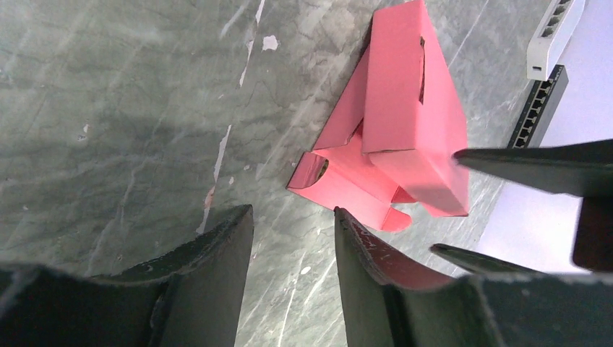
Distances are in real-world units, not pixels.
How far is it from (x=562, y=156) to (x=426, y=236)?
0.760 ft

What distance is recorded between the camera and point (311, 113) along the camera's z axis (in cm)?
15.8

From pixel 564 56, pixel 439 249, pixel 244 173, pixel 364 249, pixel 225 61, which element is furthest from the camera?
pixel 564 56

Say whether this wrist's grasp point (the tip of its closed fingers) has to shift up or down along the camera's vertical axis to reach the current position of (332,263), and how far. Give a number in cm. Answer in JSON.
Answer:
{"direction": "down", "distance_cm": 4.7}

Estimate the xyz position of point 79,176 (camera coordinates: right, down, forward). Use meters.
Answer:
(-0.072, 0.000, 0.098)

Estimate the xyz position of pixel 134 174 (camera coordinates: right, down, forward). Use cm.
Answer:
(-6.0, 0.0, 10.9)

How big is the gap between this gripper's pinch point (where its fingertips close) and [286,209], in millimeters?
23

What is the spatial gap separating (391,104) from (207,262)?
0.104m

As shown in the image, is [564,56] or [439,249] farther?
[564,56]

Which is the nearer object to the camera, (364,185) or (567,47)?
(364,185)

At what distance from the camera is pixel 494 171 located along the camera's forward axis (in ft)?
0.548

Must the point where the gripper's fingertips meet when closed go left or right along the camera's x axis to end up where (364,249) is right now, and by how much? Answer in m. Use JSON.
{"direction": "right", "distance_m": 0.024}

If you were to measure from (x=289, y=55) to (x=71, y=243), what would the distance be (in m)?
0.109

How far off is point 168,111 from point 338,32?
90mm

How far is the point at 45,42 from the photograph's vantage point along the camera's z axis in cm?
8.1

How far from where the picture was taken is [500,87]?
351 mm

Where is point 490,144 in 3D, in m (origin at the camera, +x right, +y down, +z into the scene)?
(0.243, -0.040, 0.407)

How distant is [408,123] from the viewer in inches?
5.28

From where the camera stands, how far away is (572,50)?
22.11 inches

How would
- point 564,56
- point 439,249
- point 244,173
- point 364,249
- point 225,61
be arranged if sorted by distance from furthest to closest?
point 564,56 → point 439,249 → point 244,173 → point 225,61 → point 364,249

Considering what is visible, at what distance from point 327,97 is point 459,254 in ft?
0.341

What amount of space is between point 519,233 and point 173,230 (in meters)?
0.664

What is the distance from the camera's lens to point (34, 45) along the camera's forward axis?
80 mm

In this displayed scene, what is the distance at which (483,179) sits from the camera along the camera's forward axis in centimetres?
44.8

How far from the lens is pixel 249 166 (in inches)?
5.66

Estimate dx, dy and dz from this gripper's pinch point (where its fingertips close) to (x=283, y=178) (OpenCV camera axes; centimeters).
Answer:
(-0.5, -1.6, 1.3)

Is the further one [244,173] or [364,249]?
[244,173]
